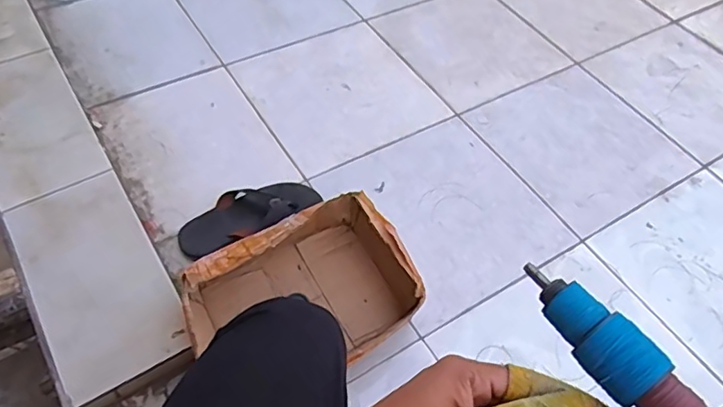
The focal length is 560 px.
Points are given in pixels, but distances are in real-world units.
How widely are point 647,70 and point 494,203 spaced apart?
0.669 meters

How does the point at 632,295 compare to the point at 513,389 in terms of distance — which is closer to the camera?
the point at 513,389

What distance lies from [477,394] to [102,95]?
3.745 feet

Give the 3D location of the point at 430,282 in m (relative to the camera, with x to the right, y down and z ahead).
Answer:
(0.128, 0.147, 1.030)

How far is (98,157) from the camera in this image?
1.069 meters

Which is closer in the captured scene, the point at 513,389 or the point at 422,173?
the point at 513,389

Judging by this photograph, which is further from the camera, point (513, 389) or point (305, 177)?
point (305, 177)

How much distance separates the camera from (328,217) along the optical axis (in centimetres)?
102.9

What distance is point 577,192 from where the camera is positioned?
46.31 inches

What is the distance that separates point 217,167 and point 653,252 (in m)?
0.894

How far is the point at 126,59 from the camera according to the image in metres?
1.310

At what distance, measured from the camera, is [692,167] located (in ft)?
4.102

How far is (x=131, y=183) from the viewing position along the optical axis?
1118 millimetres

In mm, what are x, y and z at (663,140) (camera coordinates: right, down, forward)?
(707, -148, 1301)

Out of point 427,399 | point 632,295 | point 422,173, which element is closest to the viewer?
point 427,399

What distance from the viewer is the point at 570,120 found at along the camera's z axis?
4.301 feet

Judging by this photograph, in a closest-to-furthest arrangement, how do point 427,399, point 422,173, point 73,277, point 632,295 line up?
point 427,399 < point 73,277 < point 632,295 < point 422,173

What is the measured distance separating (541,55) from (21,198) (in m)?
1.240

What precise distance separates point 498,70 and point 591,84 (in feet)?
0.765

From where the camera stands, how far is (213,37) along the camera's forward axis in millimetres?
1379

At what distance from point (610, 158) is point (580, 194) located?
0.481 ft

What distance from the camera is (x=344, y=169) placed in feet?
3.829

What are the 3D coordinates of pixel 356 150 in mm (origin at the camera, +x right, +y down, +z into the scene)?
(-10, -115, 1204)
